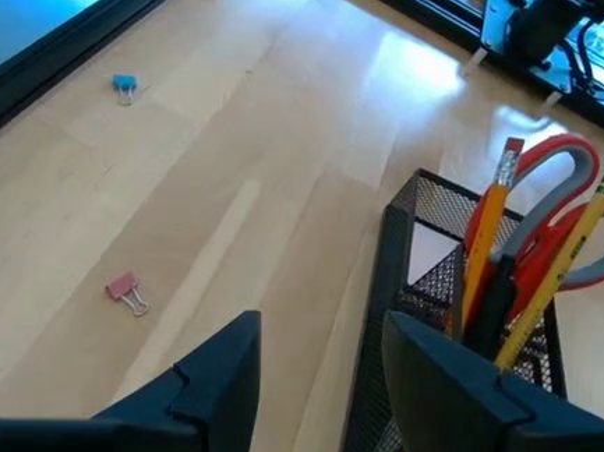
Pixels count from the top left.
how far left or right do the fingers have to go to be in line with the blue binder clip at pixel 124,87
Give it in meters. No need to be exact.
left: 0.13
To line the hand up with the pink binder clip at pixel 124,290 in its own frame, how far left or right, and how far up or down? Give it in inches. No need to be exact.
left: 4; down: 2
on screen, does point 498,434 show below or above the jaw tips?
below
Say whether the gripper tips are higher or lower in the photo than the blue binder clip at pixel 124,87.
lower
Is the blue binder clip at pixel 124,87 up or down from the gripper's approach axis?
up
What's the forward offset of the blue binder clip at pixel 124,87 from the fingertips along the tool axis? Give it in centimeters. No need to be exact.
26
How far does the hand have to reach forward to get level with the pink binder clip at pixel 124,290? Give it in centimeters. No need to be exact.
13
